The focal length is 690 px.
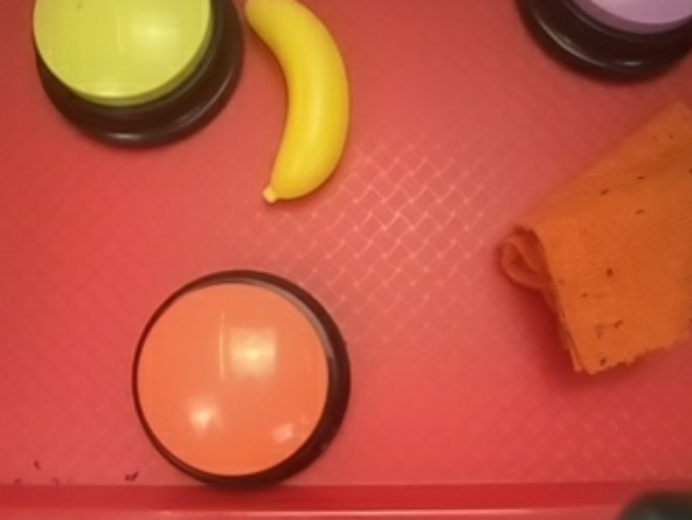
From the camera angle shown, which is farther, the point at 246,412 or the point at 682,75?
the point at 682,75

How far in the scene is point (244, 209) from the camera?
295mm

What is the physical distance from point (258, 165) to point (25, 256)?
10.6 centimetres

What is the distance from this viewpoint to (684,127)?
0.283m

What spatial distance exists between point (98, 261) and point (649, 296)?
0.220 meters

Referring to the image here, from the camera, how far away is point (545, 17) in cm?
30.2

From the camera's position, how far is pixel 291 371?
24.9 cm

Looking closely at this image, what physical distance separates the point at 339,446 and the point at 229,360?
0.062 m

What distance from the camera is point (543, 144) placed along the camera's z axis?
30.4 cm

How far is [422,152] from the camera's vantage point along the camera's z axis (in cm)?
30.2

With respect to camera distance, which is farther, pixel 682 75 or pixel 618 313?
pixel 682 75

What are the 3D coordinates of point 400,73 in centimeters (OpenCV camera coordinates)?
(2.3, -8.1, 30.9)

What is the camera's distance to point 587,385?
283 millimetres

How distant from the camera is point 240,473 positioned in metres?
0.243

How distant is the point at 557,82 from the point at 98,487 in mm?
262

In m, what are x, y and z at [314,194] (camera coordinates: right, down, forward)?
(-0.013, -0.028, 0.297)

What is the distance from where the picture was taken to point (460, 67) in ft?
1.020

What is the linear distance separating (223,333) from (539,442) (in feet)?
0.450

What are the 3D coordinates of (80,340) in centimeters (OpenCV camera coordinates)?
(-11.2, 3.3, 28.5)

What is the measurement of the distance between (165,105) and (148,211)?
44 millimetres
